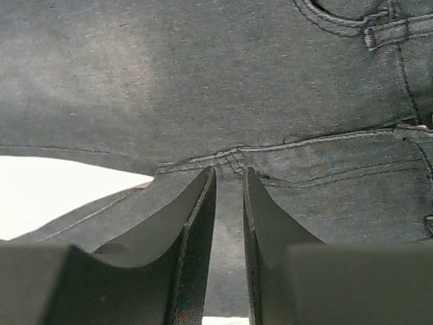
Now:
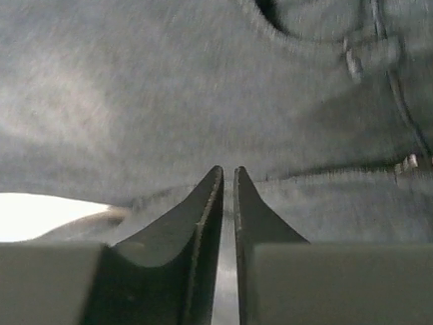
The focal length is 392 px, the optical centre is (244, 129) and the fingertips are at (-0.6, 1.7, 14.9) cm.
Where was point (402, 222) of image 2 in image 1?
[395, 179]
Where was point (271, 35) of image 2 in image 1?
[308, 12]
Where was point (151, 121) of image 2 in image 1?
[189, 86]
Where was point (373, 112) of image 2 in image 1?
[379, 81]
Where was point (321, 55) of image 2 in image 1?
[345, 30]
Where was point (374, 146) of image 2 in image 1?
[377, 111]
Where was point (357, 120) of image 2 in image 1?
[366, 88]
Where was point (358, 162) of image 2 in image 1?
[362, 125]
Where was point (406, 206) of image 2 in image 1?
[399, 164]
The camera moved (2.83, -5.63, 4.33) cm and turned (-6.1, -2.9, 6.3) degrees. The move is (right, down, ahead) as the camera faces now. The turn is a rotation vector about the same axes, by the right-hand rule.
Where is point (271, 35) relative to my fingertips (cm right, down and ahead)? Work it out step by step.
In image 1: (308, 12)
Lens distortion: small
Without the rotation = (308, 12) rotated by (6.1, 2.9, -6.3) degrees = (315, -44)
Shift in y = -44 - 35 = -79 px
Pixels from centre = -44 - 129 = -173 px
Depth = (focal length × move down - pixels from centre × move ahead) / shift = (392 × (-5.63) - (-173) × 4.33) / (-79) = (-2206.96 - (-749.09)) / (-79) = -1457.87 / (-79) = 18.5 cm
Right of the camera = (x - centre x) × depth / focal length = (271 - 244) × 18.5 / 392 = 1.3 cm
Down from the camera = (y - centre y) × depth / focal length = (35 - 129) × 18.5 / 392 = -4.4 cm
Offset = (right, down, depth) - fingertips = (1.3, -4.4, 18.5) - (-0.6, 1.7, 14.9) = (1.9, -6.1, 3.6) cm
Between the fingers? no
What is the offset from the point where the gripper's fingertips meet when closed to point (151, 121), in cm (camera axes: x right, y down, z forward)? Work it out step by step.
In image 1: (189, 86)
Lens distortion: small
Without the rotation = (189, 86) rotated by (6.1, 2.9, -6.3) degrees = (202, 49)
Shift in y = 49 - 121 = -72 px
Pixels from centre = 49 - 129 = -80 px
Depth = (focal length × move down - pixels from centre × move ahead) / shift = (392 × (-5.63) - (-80) × 4.33) / (-72) = (-2206.96 - (-346.4)) / (-72) = -1860.56 / (-72) = 25.8 cm
Right of the camera = (x - centre x) × depth / focal length = (151 - 244) × 25.8 / 392 = -6.1 cm
Down from the camera = (y - centre y) × depth / focal length = (121 - 129) × 25.8 / 392 = -0.5 cm
Offset = (right, down, depth) - fingertips = (-6.1, -0.5, 25.8) - (-0.6, 1.7, 14.9) = (-5.5, -2.2, 10.9) cm
Between the fingers? no
